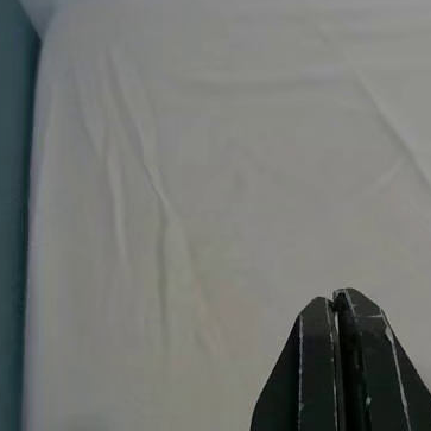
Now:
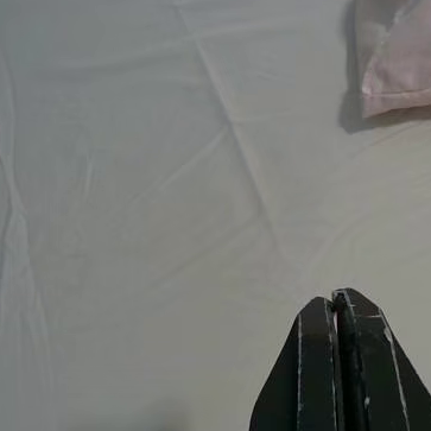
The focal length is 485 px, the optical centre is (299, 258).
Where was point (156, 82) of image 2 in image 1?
[316, 105]
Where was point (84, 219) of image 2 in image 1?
[260, 237]
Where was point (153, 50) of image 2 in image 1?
[306, 73]
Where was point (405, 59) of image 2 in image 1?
out of view
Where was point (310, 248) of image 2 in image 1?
out of view
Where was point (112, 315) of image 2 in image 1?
hidden
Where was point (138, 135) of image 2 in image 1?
[306, 156]
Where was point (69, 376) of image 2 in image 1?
hidden
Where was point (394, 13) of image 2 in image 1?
out of view
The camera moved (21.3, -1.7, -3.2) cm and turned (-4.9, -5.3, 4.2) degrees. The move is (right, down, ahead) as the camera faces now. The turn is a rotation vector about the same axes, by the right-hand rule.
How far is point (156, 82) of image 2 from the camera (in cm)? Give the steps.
In image 1: (316, 105)
Lens distortion: small
Without the rotation = (316, 105) rotated by (4.9, 5.3, -4.2) degrees = (349, 54)
Shift in x = 349 - 156 = 193 px
Pixels from centre = 349 - 299 = 50 px
Depth = (focal length * move right - pixels from centre * move ahead) / shift = (485 * 21.3 - 50 * (-3.2)) / 193 = (10330.5 - (-160)) / 193 = 10490.5 / 193 = 54.4 cm
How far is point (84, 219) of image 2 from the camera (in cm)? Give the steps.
In image 1: (260, 237)
Lens distortion: small
Without the rotation = (260, 237) rotated by (4.9, 5.3, -4.2) degrees = (302, 197)
Shift in x = 302 - 84 = 218 px
Pixels from centre = 302 - 299 = 3 px
Depth = (focal length * move right - pixels from centre * move ahead) / shift = (485 * 21.3 - 3 * (-3.2)) / 218 = (10330.5 - (-9.6)) / 218 = 10340.1 / 218 = 47.4 cm
